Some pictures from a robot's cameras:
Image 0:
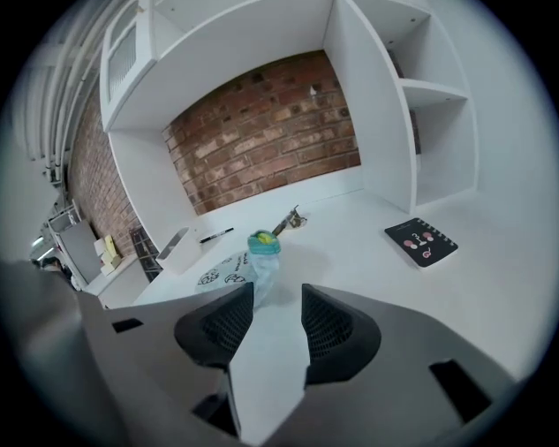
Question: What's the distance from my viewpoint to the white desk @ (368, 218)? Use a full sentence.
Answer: The distance between the camera and the white desk @ (368, 218) comes out to 10.0 in.

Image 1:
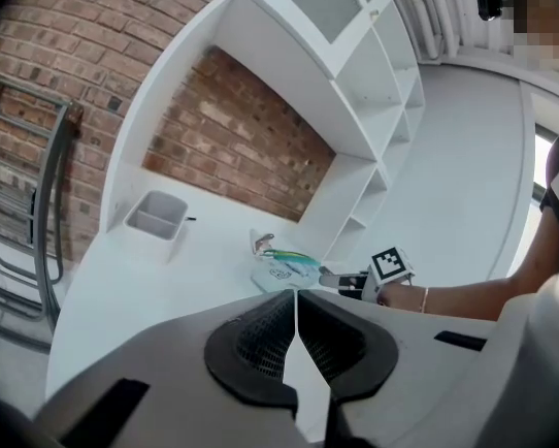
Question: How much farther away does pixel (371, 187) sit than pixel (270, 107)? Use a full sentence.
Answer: The depth of pixel (371, 187) minus the depth of pixel (270, 107) comes out to 10.8 in.

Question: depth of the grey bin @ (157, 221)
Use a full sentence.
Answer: The distance between the camera and the grey bin @ (157, 221) comes out to 10.1 in.

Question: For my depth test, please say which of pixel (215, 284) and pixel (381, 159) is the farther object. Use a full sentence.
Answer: Depth comparison of pixel (215, 284) and pixel (381, 159): the farther is pixel (381, 159).

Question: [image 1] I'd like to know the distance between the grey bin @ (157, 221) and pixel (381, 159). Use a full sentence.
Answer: The Euclidean distance from the grey bin @ (157, 221) to pixel (381, 159) measures 30.8 in.

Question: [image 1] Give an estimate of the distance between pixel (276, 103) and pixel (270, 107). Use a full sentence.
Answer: Pixel (270, 107) lies at a distance from pixel (276, 103) of about 1.2 in.

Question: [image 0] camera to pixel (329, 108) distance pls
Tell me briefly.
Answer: In camera coordinates, pixel (329, 108) has a depth of 14.7 in.

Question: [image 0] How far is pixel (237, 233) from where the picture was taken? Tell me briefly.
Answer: The camera sees pixel (237, 233) at a depth of 16.8 in.

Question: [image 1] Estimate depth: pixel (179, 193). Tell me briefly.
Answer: The distance from the camera to pixel (179, 193) is 17.8 in.

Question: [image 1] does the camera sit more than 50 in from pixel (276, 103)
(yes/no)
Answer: No.

